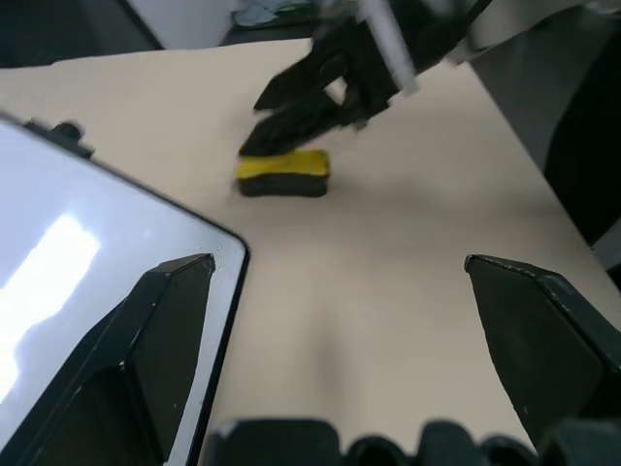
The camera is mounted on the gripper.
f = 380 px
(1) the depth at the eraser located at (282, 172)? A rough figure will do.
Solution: roughly 28 centimetres
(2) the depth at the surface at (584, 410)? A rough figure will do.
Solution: roughly 6 centimetres
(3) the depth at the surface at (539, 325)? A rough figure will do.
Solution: roughly 7 centimetres
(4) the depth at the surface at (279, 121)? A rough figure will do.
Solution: roughly 25 centimetres
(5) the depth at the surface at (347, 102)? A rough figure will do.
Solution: roughly 24 centimetres
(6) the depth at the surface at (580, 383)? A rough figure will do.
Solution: roughly 6 centimetres
